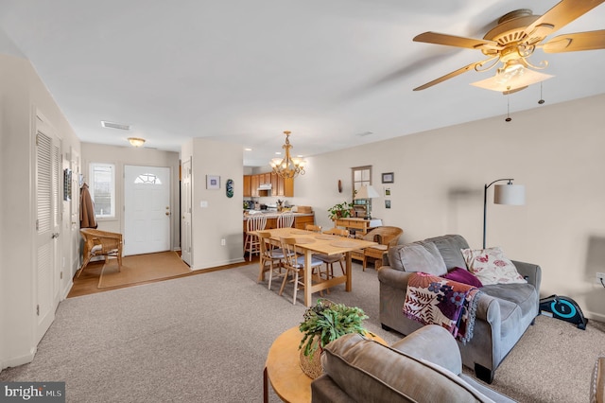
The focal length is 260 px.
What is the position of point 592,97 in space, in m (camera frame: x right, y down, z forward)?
(3.20, -1.14, 2.83)

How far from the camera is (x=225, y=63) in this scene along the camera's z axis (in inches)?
83.2

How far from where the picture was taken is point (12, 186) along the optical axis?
205 centimetres

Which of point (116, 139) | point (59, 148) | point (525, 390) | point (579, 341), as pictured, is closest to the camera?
point (525, 390)

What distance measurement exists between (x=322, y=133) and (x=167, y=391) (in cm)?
383

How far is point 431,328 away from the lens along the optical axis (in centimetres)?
144

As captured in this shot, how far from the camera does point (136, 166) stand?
5.65 metres

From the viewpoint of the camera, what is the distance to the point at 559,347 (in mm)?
2314

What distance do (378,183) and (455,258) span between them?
2.47 m

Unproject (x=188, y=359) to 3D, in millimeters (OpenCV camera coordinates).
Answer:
(-955, 1320, 2154)

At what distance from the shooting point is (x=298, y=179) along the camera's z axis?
727 cm

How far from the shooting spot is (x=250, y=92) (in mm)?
2668

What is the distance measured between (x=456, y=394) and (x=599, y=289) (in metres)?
3.54

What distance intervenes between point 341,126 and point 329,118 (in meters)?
0.46

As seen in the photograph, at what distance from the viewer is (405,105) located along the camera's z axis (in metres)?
3.09

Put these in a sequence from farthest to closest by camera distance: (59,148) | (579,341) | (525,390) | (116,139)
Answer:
(116,139), (59,148), (579,341), (525,390)

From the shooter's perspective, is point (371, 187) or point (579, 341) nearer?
point (579, 341)

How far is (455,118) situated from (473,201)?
4.08ft

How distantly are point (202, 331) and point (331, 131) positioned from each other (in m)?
3.36

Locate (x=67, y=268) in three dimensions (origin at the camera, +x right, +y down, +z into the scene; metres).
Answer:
(-3.35, 0.95, 3.67)

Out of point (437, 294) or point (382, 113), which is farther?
point (382, 113)

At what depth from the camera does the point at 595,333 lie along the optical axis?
2.56m
